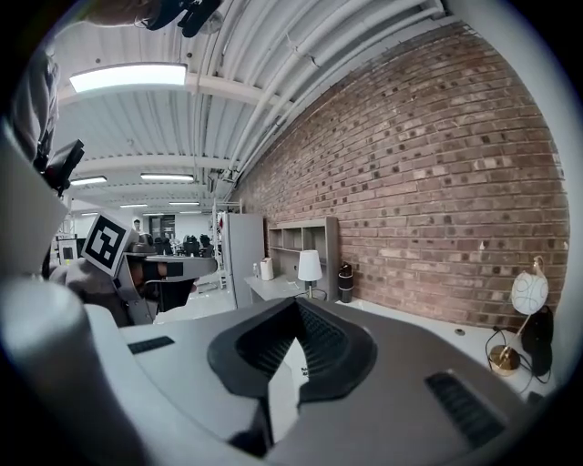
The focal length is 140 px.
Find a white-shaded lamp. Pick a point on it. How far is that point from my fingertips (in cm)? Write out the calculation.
Where the fingertips would meet: at (286, 298), depth ≈ 10.7 cm
White-shaded lamp: at (308, 269), depth ≈ 82.1 cm
Ahead = object depth - fingertip depth = 82.1 - 10.7 = 71.4 cm
Right of the fingertips ≈ 9.0 cm
Down from the fingertips ≈ 17.0 cm
Straight-line distance = √(ahead² + right² + down²) = √(71.4² + 9.0² + 17.0²) = 73.9 cm
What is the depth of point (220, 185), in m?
3.37
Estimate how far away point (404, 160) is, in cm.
57.8
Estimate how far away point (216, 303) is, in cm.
203.5
